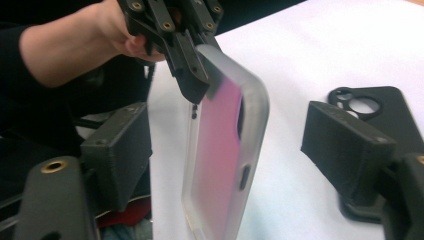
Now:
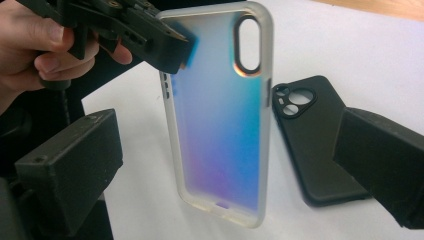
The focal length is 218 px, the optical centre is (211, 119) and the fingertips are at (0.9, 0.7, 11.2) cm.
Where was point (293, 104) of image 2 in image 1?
[353, 111]
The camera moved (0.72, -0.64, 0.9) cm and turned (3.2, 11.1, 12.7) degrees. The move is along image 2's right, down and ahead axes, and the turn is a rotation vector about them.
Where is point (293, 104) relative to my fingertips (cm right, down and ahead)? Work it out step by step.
Same point in image 1: (353, 111)
Lens distortion: small
Without the rotation = (353, 111) rotated by (-3.2, -11.1, -12.7) degrees = (296, 100)
Disparity in y = 100 − 104 = -4 px, too small to triangulate
Estimated depth ≈ 26.9 cm
Right of the camera = (x − centre x) × depth / focal length = (293 − 211) × 26.9 / 218 = 10.1 cm
Down from the camera = (y − centre y) × depth / focal length = (104 − 119) × 26.9 / 218 = -1.9 cm
Offset = (right, down, depth) − fingertips = (10.1, -1.9, 26.9) − (0.9, 0.7, 11.2) = (9.2, -2.6, 15.7) cm
If I closed now, would that point be between the fingertips? no
